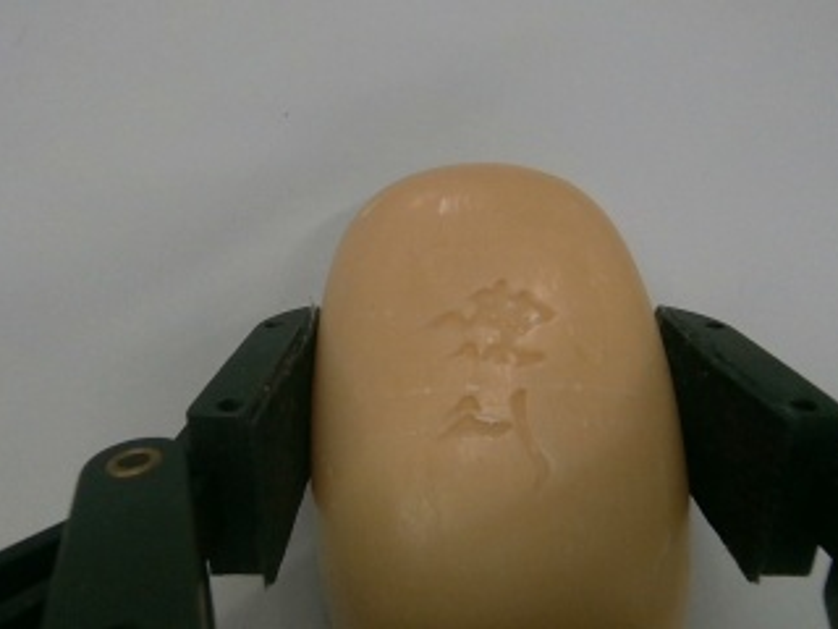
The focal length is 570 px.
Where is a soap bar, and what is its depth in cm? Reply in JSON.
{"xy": [501, 491], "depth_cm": 6.6}
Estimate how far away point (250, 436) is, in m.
0.064
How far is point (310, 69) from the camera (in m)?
0.146
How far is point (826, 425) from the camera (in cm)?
6.3
